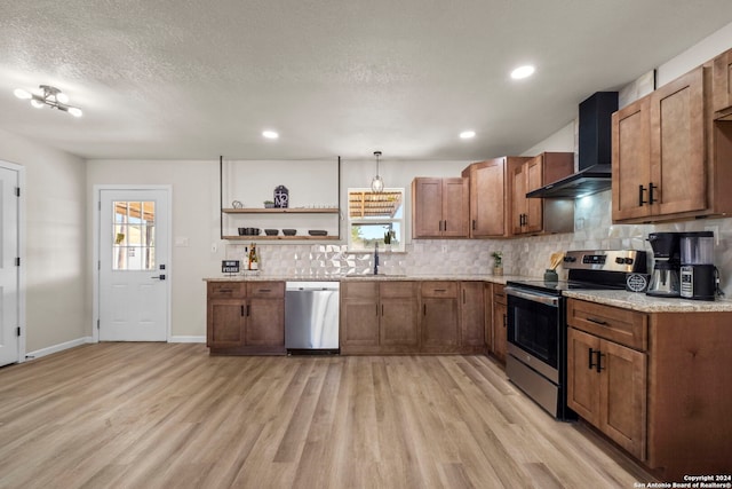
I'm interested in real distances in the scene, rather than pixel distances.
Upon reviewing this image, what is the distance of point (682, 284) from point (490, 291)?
193cm

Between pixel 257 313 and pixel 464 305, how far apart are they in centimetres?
243

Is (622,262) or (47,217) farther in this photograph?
(47,217)

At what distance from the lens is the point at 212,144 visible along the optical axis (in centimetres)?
405

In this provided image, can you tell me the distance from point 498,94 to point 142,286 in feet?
15.9

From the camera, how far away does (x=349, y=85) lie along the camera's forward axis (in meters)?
2.61

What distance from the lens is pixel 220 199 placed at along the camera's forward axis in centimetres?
466

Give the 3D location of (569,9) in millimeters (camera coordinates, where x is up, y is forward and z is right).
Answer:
(1251, 1798, 1083)

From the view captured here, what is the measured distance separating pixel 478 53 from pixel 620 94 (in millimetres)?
1390

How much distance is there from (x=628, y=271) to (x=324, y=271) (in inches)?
130

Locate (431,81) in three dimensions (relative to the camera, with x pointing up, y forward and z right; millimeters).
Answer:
(1239, 2570, 502)

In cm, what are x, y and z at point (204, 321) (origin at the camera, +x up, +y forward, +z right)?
(-105, 460, -221)

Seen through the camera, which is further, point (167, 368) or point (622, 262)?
point (167, 368)

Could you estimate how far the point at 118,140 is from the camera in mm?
3883

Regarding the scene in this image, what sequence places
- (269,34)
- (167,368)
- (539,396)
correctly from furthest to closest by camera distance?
(167,368), (539,396), (269,34)

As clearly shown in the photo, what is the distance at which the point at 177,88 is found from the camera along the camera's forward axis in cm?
268

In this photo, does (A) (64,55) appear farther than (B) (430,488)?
Yes

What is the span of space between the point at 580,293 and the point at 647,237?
704 millimetres

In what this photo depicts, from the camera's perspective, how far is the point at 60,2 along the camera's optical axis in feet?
5.74

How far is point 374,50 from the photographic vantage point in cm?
217

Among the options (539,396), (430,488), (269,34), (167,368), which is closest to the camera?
(430,488)

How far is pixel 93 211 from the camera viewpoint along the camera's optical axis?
4605mm

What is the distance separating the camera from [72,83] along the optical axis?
259 centimetres
